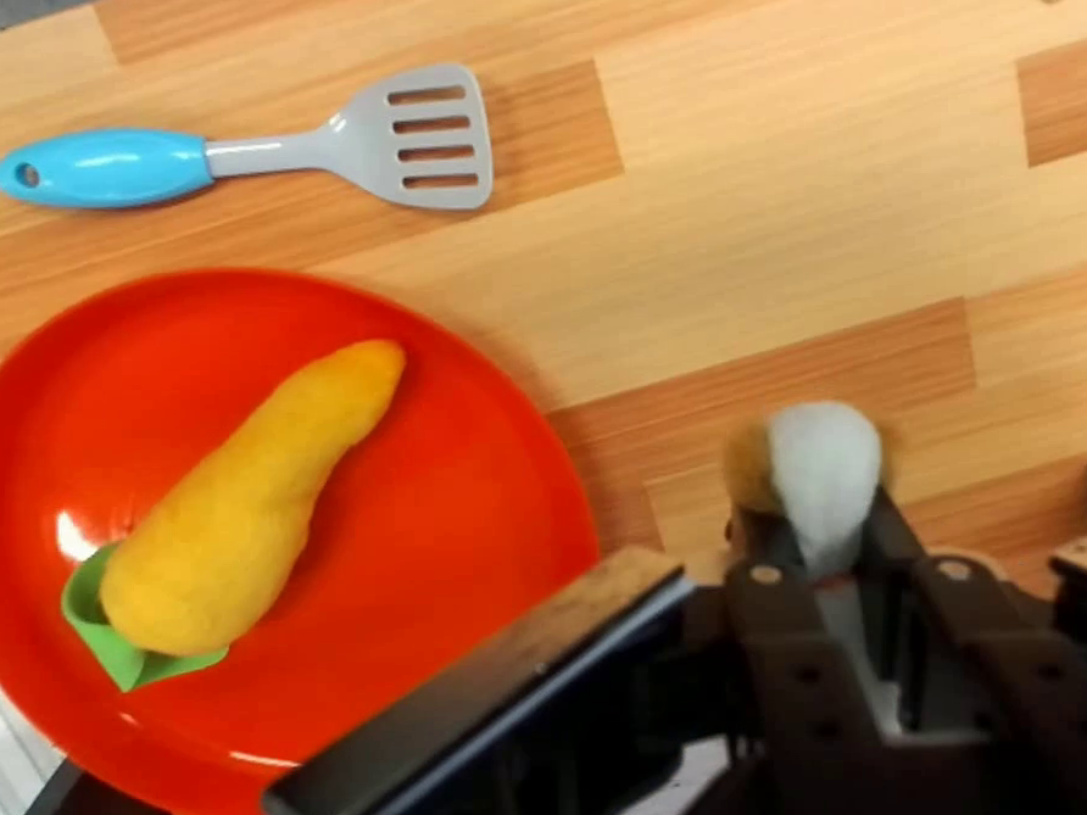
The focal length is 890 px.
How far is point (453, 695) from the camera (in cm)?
10.0
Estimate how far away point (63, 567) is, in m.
0.274
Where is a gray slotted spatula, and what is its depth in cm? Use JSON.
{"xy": [405, 141], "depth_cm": 23.2}
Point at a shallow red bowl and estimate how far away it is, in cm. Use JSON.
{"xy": [453, 522], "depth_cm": 27.6}
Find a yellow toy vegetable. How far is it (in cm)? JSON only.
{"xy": [199, 568], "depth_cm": 23.4}
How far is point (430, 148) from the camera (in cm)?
22.9
